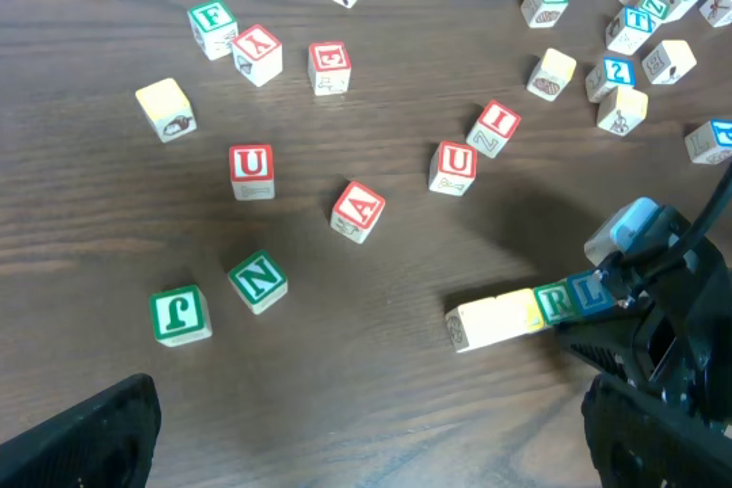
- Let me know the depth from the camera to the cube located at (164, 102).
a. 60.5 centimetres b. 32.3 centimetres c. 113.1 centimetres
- b.
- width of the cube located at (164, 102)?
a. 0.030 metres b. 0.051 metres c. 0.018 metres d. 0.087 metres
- a.
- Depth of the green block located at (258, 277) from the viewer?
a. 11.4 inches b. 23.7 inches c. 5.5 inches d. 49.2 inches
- a.
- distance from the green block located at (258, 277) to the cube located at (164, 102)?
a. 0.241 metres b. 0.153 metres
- b.
